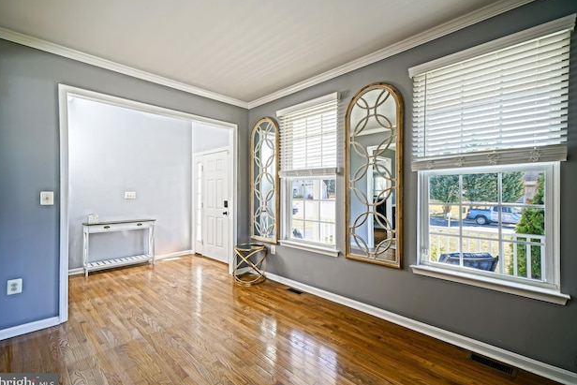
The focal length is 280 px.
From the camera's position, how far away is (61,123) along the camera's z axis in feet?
8.64

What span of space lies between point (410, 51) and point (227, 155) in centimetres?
322

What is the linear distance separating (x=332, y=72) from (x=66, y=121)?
108 inches

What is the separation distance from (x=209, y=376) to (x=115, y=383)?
58cm

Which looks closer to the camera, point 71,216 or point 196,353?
point 196,353

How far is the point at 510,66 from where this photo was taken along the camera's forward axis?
1972mm

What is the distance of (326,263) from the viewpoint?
10.5ft

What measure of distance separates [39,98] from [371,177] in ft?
10.4

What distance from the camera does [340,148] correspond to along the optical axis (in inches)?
122

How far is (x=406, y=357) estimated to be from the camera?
204 cm

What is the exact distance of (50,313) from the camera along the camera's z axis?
2.57m

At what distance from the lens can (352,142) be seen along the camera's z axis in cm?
294

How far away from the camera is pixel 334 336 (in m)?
2.33

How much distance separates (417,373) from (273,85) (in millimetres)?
3295

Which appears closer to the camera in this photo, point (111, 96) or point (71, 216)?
point (111, 96)

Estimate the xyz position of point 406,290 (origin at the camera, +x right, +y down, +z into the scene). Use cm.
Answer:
(107, 90, 249)

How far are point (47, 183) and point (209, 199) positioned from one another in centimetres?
269

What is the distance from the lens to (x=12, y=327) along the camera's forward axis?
240 centimetres

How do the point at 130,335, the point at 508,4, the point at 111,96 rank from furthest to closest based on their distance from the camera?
the point at 111,96, the point at 130,335, the point at 508,4

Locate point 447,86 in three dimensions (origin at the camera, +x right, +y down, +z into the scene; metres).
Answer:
(1.32, -0.88, 2.28)

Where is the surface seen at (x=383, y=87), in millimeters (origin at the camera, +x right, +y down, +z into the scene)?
(923, -1015, 2659)

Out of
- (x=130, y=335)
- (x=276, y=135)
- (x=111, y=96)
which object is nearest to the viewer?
(x=130, y=335)
